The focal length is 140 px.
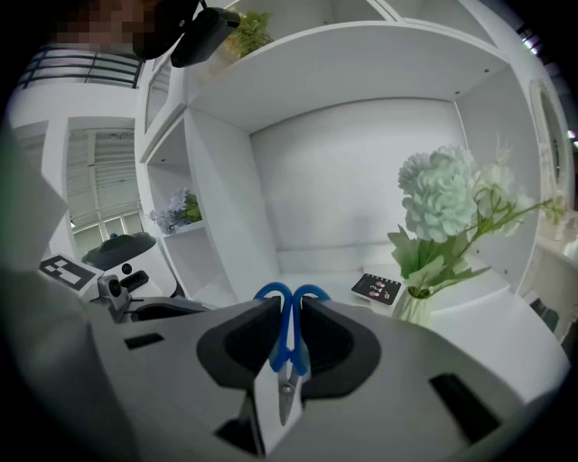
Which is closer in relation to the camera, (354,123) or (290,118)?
(354,123)

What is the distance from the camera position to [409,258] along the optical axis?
0.393ft

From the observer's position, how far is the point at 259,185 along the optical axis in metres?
0.43

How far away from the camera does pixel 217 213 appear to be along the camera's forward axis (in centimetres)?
26.1

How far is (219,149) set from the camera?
0.890 ft

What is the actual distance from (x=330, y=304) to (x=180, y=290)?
0.99 meters

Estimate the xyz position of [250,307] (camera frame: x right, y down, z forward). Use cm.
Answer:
(-2.9, 5.4, 8.4)

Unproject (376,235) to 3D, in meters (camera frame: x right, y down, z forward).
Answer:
(0.254, 0.015, 0.373)

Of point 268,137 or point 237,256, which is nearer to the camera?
point 237,256

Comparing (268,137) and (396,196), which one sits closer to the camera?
(396,196)

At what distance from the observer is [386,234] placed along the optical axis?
0.36 metres

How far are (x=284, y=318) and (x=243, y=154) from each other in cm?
40.9

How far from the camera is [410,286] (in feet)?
0.43

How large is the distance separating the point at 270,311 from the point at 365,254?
15.05 inches

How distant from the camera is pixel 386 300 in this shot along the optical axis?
0.23 meters

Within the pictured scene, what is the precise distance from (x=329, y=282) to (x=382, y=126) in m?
0.48

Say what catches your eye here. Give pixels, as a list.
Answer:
- scissors [287, 347]
- vase [414, 309]

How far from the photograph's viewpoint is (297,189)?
1.356ft
